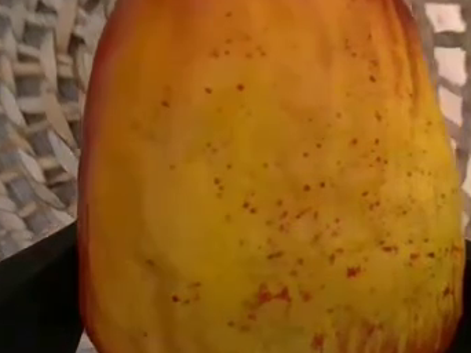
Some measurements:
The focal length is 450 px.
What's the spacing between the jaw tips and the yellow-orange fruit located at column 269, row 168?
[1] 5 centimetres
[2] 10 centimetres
[1]
